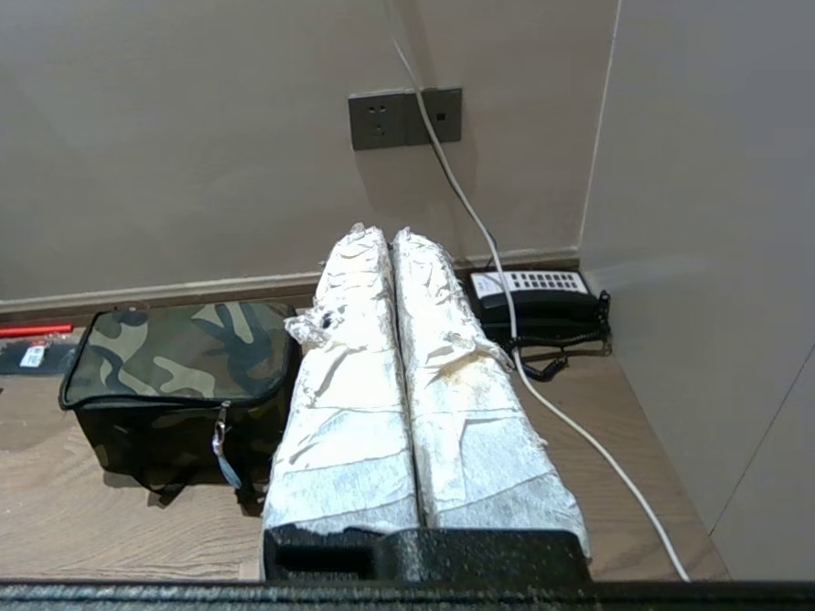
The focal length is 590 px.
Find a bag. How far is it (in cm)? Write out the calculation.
Pixel: (178, 380)
Opposite edges: (173, 497), (183, 306)
Apparent size = sqrt((183 - 173)**2 + (497 - 306)**2) = 191 px
True size ~ 27.9 cm
Depth = focal length * true size / apparent size = 590 * 27.9 / 191 = 86.2 cm
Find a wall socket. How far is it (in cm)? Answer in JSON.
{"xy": [386, 124], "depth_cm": 92.5}
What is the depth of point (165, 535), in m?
0.811
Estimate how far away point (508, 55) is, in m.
0.869
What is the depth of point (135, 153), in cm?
95.1
